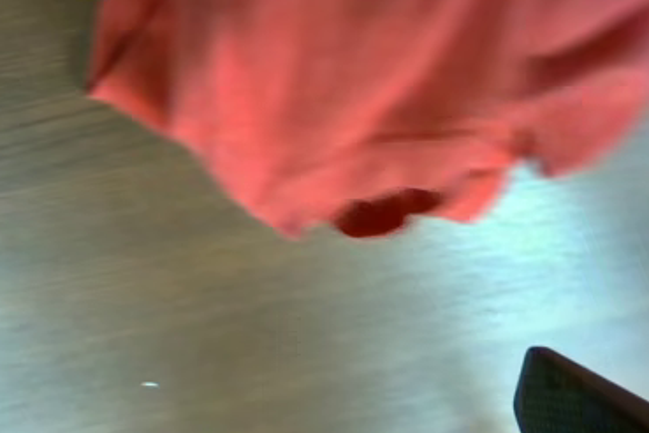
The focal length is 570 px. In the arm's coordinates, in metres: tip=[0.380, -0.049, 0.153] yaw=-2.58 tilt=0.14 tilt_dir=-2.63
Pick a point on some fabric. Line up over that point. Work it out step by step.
Fabric: pixel (387, 25)
Going straight down, the gripper lands at: (200, 131)
Gap right in the image ≈ 0.057 m
Gap up in the image ≈ 0.038 m
Image right, in the arm's axes = (cos(yaw), sin(yaw)) = (cos(-2.58), sin(-2.58)) = (-0.846, -0.533)
Image up, in the arm's axes = (-sin(yaw), cos(yaw)) = (0.533, -0.846)
Move = gap right × image right + gap up × image up = 0.057 × (-0.846, -0.533) + 0.038 × (0.533, -0.846) = (-0.028, -0.063) m
New position = tip + move = (0.380, -0.049) + (-0.028, -0.063) = (0.352, -0.112) m
Distance to move = √((-0.028)² + (-0.063)²) = 0.069 m
Lined up to begin with (within 0.02 m)? 0.069 ≥ 0.02, so no
